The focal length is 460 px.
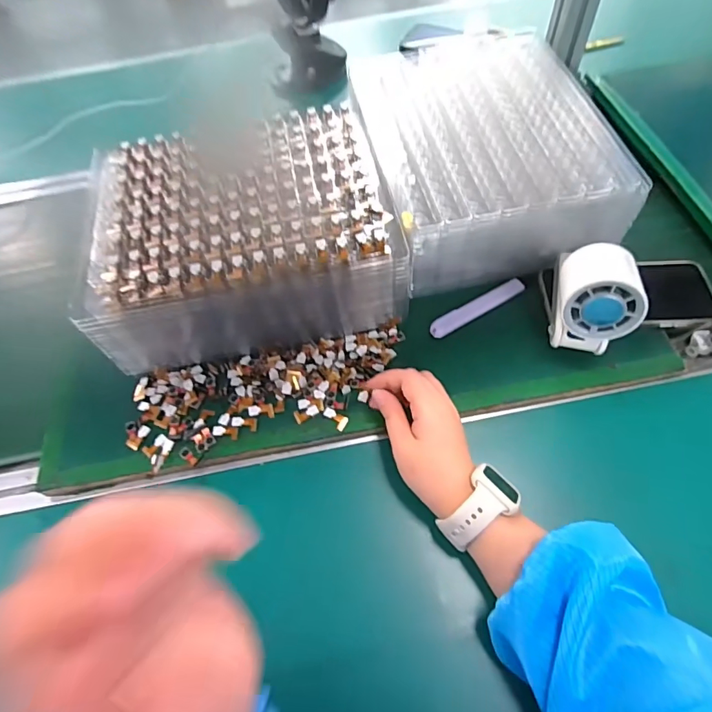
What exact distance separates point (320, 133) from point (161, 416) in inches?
12.52

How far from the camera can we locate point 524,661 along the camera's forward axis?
29.5 centimetres

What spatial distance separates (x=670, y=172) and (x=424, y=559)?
0.537 m

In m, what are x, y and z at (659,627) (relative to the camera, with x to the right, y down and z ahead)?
(0.189, 0.169, 0.286)

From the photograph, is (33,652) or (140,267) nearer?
(33,652)

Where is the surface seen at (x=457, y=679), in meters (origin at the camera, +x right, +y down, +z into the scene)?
(0.076, 0.242, 0.345)

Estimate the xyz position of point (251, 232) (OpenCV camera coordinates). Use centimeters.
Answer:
(-9.2, -10.8, 40.2)

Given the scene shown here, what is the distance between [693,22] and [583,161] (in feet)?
4.099

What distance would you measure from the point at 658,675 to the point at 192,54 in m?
2.389

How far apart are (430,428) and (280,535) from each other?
0.168m

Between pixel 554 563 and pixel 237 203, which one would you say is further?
pixel 237 203

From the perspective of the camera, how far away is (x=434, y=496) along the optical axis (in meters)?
0.353

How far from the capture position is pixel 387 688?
0.357 meters

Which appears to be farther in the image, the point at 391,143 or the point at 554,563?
the point at 391,143

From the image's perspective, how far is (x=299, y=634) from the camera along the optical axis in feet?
1.250

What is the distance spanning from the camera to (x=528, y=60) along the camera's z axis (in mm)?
535

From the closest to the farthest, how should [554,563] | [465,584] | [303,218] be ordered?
[554,563] → [465,584] → [303,218]

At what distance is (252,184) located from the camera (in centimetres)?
43.4

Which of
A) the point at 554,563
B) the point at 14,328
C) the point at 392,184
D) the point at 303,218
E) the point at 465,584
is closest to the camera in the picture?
the point at 554,563

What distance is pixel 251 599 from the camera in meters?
0.390

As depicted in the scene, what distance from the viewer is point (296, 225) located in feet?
1.320

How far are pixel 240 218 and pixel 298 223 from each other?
0.054m

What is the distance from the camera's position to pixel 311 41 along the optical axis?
70.8 centimetres
